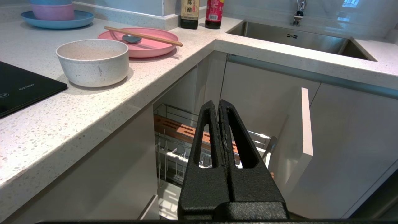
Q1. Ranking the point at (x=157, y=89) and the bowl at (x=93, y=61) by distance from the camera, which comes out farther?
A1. The farther one is the point at (x=157, y=89).

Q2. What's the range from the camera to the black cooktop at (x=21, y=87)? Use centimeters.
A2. Somewhere near 31.6 cm.

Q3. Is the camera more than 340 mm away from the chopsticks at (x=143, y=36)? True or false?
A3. True

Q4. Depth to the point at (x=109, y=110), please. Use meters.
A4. Looks like 0.301 m.

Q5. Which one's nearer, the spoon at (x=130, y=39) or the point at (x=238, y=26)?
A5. The spoon at (x=130, y=39) is in front.

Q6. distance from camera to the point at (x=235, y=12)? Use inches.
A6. Estimated at 45.3 in.

